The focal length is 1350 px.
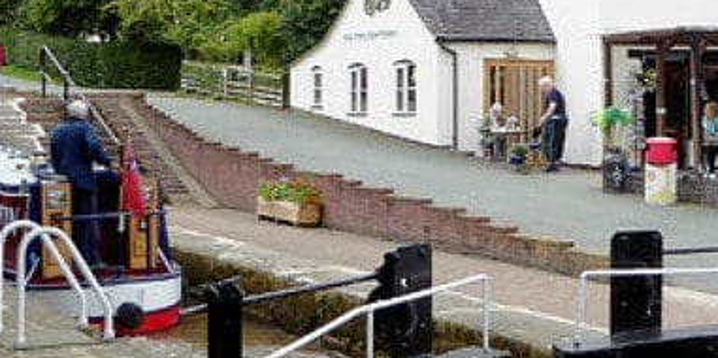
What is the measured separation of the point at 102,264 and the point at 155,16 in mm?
30994

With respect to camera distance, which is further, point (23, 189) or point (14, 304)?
point (23, 189)

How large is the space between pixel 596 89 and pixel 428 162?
385 centimetres

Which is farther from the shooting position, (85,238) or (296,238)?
(296,238)

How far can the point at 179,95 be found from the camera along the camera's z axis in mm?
39885

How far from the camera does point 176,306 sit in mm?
14306

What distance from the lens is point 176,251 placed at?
688 inches

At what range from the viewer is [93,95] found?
1278 inches

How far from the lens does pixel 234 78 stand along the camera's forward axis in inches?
1504

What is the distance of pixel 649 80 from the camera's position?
25.8 metres

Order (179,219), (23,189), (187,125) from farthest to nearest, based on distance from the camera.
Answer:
1. (187,125)
2. (179,219)
3. (23,189)

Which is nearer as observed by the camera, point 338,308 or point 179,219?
point 338,308

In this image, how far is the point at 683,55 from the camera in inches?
1045

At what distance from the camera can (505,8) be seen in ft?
94.4

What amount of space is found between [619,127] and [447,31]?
4.48 meters

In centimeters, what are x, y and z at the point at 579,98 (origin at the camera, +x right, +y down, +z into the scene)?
(444, -161, 2695)

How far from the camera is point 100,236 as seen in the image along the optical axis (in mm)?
14588

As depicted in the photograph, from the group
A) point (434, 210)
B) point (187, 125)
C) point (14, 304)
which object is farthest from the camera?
point (187, 125)

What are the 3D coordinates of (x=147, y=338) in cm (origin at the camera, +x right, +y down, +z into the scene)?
(-209, 159, 1368)

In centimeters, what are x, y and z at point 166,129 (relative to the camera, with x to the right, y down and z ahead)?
(-397, -104, 2844)

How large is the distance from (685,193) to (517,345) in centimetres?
1064

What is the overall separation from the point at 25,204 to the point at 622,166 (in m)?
9.69

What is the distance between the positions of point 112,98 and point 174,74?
15.7 meters
